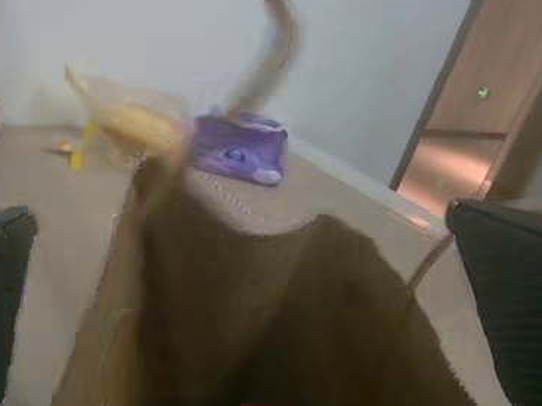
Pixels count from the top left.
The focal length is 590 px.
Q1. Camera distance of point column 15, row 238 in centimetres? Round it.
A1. 9cm.

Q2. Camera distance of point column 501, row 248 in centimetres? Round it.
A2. 9cm.

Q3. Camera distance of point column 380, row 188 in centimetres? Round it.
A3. 91cm.

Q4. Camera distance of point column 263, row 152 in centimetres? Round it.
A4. 75cm.

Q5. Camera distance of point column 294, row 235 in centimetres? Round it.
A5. 20cm.

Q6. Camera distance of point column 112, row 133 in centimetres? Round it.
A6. 63cm.

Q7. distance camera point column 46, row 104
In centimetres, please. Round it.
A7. 67cm.

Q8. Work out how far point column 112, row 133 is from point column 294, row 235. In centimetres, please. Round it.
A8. 48cm.

